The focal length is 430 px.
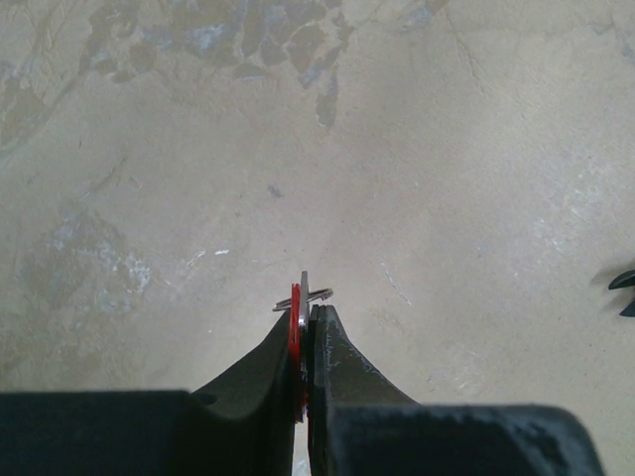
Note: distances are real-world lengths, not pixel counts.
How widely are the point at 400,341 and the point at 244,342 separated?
10.4cm

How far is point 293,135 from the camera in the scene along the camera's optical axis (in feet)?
0.904

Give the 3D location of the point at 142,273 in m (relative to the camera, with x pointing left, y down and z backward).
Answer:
(0.118, 0.024, -0.291)

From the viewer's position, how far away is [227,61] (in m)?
0.275

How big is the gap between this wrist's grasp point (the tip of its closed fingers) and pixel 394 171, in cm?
15.0

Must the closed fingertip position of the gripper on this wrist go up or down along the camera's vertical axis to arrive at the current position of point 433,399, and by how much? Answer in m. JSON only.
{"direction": "down", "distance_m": 0.083}

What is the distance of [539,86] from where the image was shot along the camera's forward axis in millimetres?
260

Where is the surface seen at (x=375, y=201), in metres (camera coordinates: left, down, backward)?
(-0.038, -0.023, -0.274)

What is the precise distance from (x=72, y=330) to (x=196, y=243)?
108 mm

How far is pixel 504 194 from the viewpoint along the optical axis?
10.50 inches

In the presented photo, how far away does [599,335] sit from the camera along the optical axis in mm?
268

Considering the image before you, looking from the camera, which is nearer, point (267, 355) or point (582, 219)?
point (267, 355)

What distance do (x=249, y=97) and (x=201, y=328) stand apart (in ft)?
0.512

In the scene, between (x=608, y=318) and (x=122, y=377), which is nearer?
(x=608, y=318)

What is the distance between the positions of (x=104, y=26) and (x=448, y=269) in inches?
10.77

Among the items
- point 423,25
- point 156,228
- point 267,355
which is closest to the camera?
point 267,355

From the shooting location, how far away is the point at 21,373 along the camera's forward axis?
0.998ft

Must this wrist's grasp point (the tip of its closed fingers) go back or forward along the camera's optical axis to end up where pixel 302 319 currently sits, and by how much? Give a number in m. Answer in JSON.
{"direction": "back", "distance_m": 0.023}

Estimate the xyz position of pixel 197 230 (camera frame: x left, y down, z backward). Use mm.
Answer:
(79, -5, -286)

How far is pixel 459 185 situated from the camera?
0.882ft

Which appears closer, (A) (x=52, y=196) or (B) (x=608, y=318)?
(B) (x=608, y=318)

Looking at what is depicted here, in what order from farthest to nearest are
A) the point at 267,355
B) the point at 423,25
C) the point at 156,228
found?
the point at 156,228 → the point at 423,25 → the point at 267,355

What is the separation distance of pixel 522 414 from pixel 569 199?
0.275 m

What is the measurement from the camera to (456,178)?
0.269 m

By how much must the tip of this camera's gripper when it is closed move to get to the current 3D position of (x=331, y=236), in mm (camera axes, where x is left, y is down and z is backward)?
(-11, -26, -130)

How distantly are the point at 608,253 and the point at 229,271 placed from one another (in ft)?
0.809

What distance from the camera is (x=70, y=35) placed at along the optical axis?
0.283 meters
